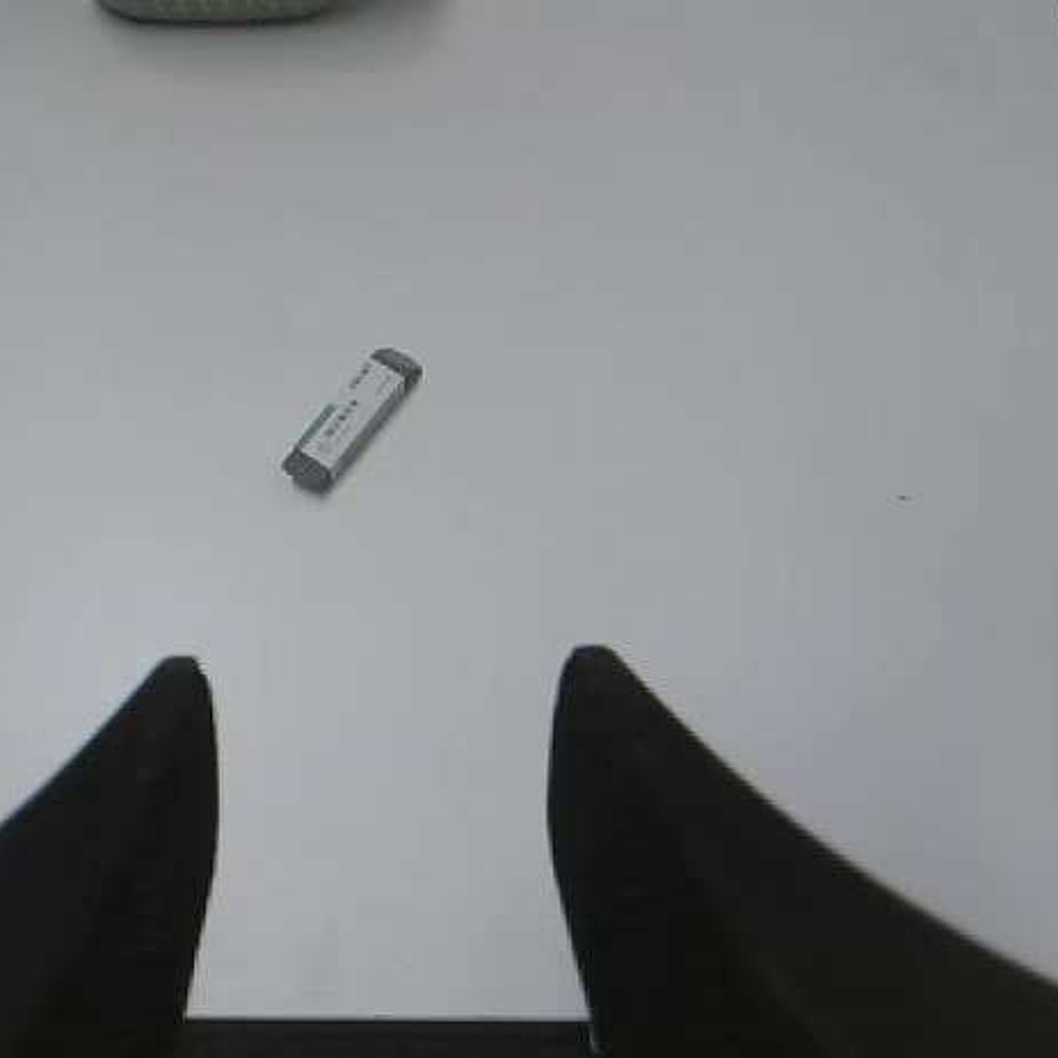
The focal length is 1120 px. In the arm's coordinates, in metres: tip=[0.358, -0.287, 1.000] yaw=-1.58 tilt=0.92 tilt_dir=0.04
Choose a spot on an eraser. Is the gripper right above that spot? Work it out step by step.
Eraser: at (389, 375)
Going straight down, the gripper lands at: (431, 964)
Offset right in the picture ≈ -0.008 m
Offset up in the picture ≈ 0.189 m
Picture right, in the arm's axes = (cos(yaw), sin(yaw)) = (cos(-1.58), sin(-1.58)) = (-0.009, -1.000)
Picture up, in the arm's axes = (-sin(yaw), cos(yaw)) = (1.000, -0.009)
Move = offset right · picture right + offset up · picture up = -0.008 · (-0.009, -1.000) + 0.189 · (1.000, -0.009) = (0.189, 0.006) m
Goal = tip + move = (0.358, -0.287) + (0.189, 0.006) = (0.547, -0.281) m
Distance to move = √(0.189² + 0.006²) = 0.189 m
Lined up (within 0.02 m)? 0.189 ≥ 0.02, so no
